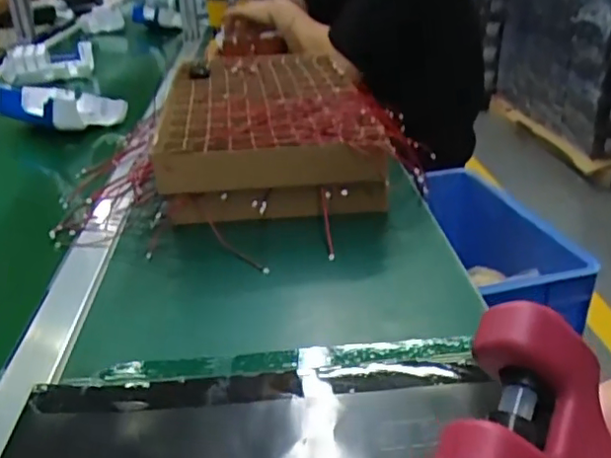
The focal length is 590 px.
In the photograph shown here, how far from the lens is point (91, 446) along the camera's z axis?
383mm

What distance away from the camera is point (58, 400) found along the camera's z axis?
42.3 cm

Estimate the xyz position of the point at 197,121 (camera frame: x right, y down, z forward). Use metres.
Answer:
(-0.128, -0.127, 0.705)

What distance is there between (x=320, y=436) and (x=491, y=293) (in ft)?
1.60

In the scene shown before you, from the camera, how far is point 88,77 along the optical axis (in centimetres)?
134.0

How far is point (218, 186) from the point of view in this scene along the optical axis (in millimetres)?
619

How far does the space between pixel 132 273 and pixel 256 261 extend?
0.400 feet

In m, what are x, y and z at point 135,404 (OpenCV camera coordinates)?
(-0.120, 0.124, 0.419)

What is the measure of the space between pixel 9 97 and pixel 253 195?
0.57 m

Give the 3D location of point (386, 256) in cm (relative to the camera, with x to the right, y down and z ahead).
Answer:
(8.0, 2.7, 58.8)

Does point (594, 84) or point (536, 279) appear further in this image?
point (594, 84)

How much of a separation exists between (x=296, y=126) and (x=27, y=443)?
41.9 centimetres

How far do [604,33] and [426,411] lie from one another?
2409 millimetres

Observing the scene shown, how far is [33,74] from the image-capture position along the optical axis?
131.3 cm

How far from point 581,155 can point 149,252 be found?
2.28 meters

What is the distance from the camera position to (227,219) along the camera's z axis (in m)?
0.65

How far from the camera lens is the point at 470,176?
1.23 m

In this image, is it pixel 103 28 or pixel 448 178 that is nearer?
pixel 448 178

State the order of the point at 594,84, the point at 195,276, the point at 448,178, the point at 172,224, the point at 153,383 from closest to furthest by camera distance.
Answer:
the point at 153,383, the point at 195,276, the point at 172,224, the point at 448,178, the point at 594,84

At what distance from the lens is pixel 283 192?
0.64m

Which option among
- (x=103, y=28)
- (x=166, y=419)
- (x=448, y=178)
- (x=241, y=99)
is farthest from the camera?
(x=103, y=28)

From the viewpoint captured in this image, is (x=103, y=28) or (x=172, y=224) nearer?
(x=172, y=224)

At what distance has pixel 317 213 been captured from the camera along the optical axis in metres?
0.66
